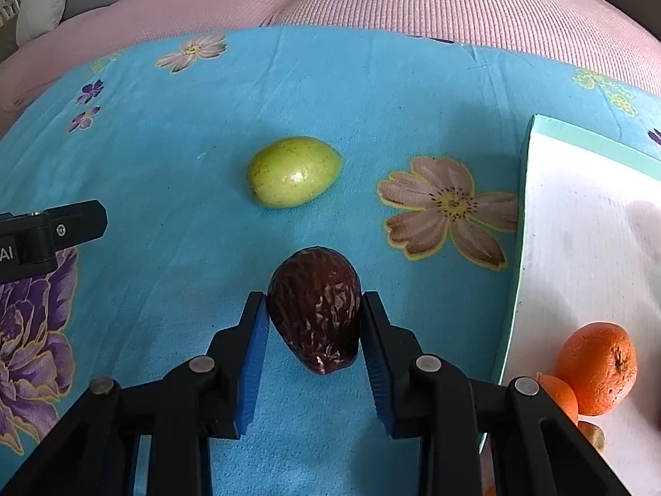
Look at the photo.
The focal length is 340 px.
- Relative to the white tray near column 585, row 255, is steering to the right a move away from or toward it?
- Toward
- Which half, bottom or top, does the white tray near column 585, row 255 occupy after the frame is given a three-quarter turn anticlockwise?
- Bottom
